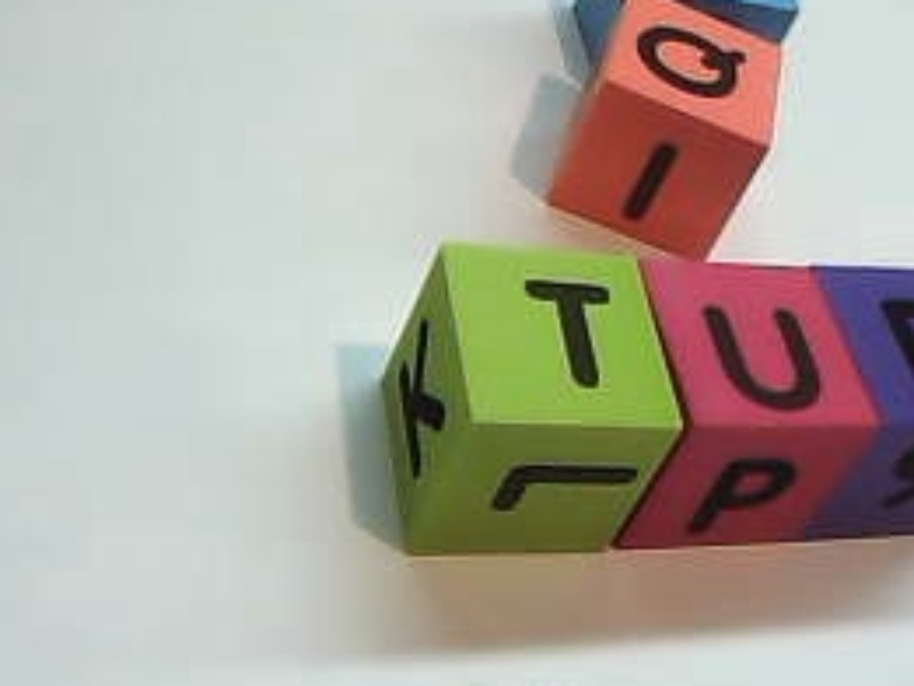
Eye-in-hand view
What's the range from the camera to the orange block near <674, 131> in centimeters? 44.4
Planning a pinch grasp on the orange block near <674, 131>: how wide is it in centimeters? 5.1
So how far away from us is the red block near <782, 418> in this picture in centimeters? 36.6
Estimate the true distance between the red block near <782, 418> and the orange block near <674, 131>. [centimeters] 10.5
